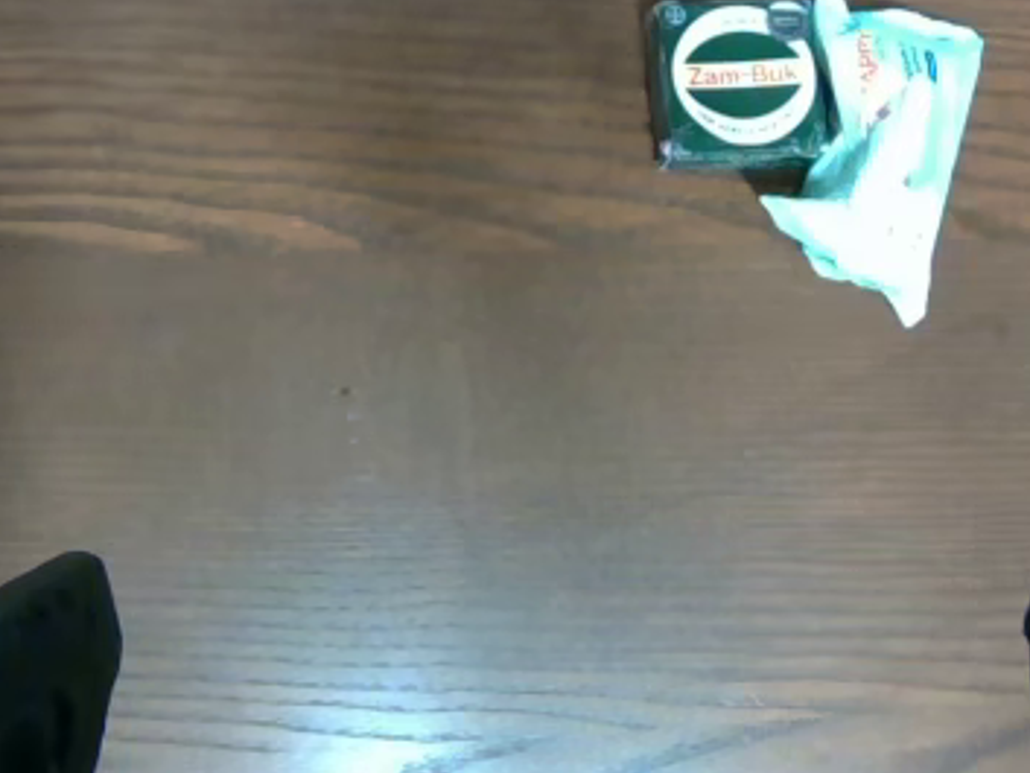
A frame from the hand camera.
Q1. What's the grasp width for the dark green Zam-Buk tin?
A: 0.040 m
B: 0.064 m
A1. B

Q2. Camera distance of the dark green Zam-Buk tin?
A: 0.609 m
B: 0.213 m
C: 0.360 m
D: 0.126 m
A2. C

